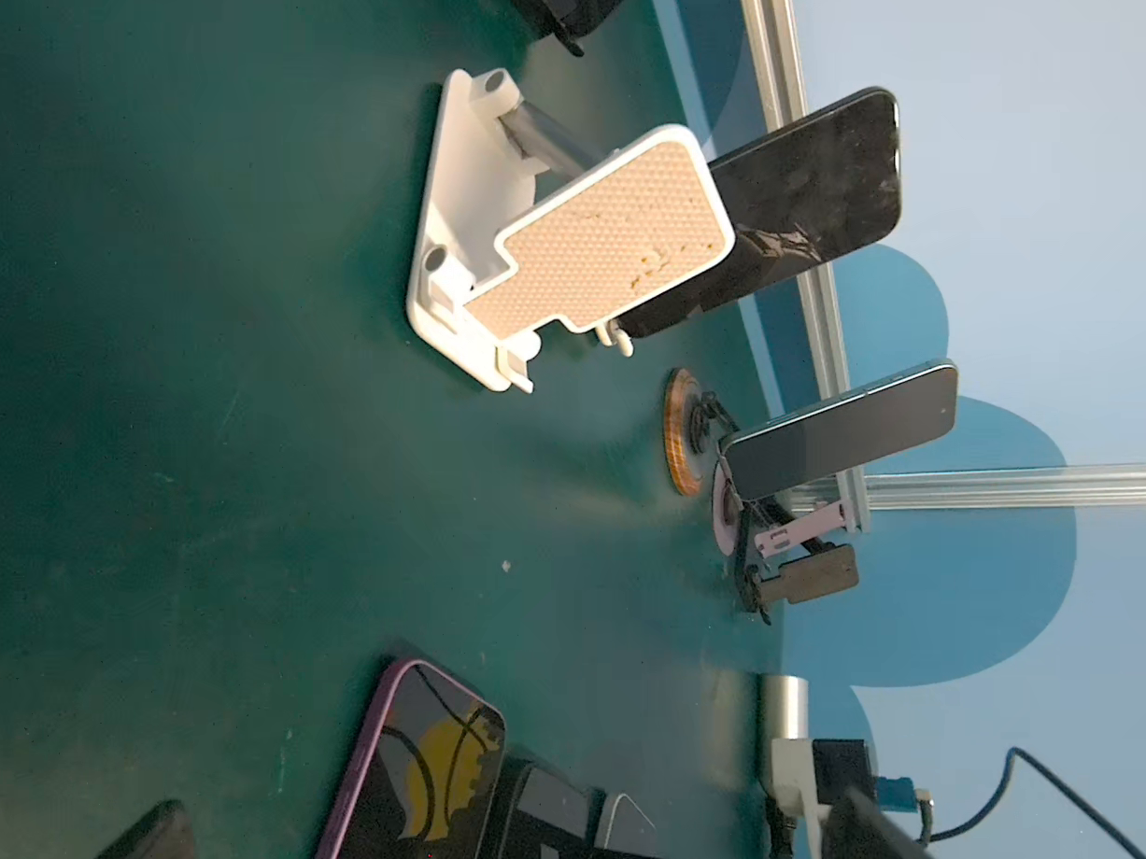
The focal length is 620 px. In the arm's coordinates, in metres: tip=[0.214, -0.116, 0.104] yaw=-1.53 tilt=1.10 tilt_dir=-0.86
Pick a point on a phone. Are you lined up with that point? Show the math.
Phone: at (898, 413)
Going straight down, the gripper lands at: (154, 731)
Gap right in the picture ≈ 0.384 m
Gap up in the picture ≈ 0.114 m
Picture right, in the arm's axes = (cos(yaw), sin(yaw)) = (cos(-1.53), sin(-1.53)) = (0.041, -0.999)
Picture up, in the arm's axes = (-sin(yaw), cos(yaw)) = (0.999, 0.041)
Move = gap right × picture right + gap up × picture up = 0.384 × (0.041, -0.999) + 0.114 × (0.999, 0.041) = (0.130, -0.379) m
Target = tip + move = (0.214, -0.116) + (0.130, -0.379) = (0.344, -0.495) m
Distance to move = √(0.130² + (-0.379)²) = 0.401 m
Lined up (within 0.02 m)? 0.401 ≥ 0.02, so no
